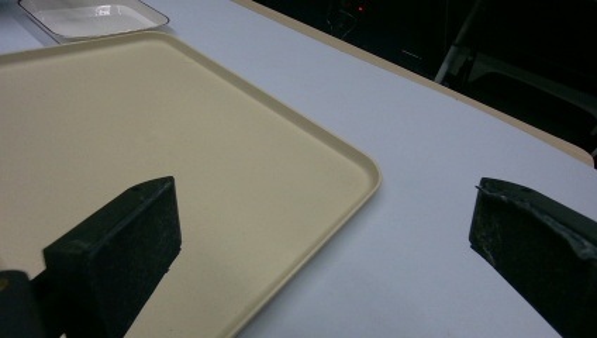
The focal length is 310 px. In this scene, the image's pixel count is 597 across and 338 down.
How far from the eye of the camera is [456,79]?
1.10m

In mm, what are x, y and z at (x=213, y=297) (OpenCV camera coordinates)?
(-51, 78, 184)

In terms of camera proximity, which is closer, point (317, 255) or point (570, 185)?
point (317, 255)

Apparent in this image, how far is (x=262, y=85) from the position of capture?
0.39m

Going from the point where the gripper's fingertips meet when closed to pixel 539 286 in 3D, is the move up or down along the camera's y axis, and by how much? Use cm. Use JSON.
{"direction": "down", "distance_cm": 1.9}

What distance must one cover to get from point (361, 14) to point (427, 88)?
166.1 centimetres

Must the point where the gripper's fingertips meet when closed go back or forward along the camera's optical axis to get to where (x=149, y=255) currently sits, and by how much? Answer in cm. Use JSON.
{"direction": "back", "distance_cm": 3.7}

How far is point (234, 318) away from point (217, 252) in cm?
4.6

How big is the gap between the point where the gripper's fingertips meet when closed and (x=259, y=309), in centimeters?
10.3

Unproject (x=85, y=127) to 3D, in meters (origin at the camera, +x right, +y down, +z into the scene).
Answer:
(-0.192, -0.037, 0.274)

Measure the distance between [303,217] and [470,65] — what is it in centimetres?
108.7

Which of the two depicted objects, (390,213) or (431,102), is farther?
(431,102)

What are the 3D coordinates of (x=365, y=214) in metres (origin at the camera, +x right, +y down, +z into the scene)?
(0.056, 0.039, 0.256)

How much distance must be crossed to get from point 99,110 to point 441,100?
429mm

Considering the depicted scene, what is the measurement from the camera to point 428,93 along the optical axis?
45.3 cm

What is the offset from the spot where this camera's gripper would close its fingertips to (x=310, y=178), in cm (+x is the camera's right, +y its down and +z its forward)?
(0.2, 0.2, 16.3)

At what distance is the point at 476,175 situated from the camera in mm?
324

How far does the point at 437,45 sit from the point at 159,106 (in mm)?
1880

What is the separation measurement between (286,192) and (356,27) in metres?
1.96

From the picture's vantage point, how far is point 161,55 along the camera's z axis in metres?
0.40

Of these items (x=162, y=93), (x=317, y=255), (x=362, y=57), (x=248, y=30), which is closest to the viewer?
(x=317, y=255)

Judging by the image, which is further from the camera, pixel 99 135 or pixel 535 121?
pixel 535 121

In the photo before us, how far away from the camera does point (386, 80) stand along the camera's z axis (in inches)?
18.07

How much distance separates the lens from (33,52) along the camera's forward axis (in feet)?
1.09

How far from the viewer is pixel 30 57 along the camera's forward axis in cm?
33.2

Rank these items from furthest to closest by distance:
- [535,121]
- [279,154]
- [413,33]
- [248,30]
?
1. [413,33]
2. [535,121]
3. [248,30]
4. [279,154]

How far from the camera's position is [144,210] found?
7.2 cm
